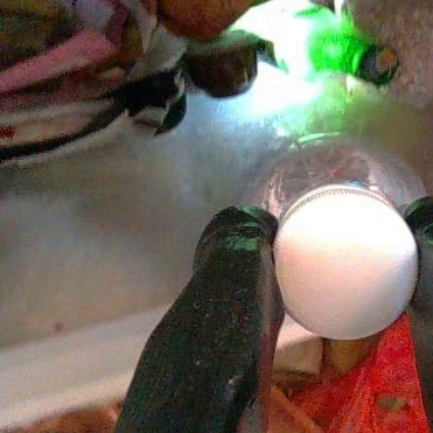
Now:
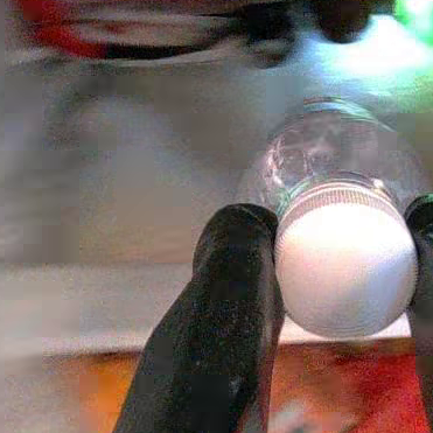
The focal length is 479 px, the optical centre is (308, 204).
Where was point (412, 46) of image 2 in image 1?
[294, 84]
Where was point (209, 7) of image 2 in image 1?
[96, 91]
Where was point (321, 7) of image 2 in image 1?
[201, 69]
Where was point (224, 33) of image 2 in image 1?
[115, 111]
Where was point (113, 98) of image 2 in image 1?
[18, 195]
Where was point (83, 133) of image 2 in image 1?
out of view
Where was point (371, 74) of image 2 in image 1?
[260, 117]
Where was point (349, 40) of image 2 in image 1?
[237, 92]
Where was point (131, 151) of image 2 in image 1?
[38, 238]
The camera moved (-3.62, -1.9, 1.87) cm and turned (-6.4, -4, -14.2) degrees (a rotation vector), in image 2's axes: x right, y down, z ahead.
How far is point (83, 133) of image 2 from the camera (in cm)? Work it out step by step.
Same point in image 1: out of view, so can't triangulate
Depth by eye ≈ 29.0 cm
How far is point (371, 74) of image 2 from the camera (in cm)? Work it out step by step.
Same point in image 1: (260, 117)
Lens distortion: small
Without the rotation = (260, 117) rotated by (6.4, 4, 14.2) degrees = (322, 56)
Parallax in x = 322 - 371 = -49 px
Pixels from centre = 322 - 308 = 14 px
Depth = (focal length * move right - pixels from centre * move ahead) / parallax = (479 * (-3.62) - 14 * 1.87) / (-49) = (-1733.98 - 26.18) / (-49) = -1760.16 / (-49) = 35.9 cm
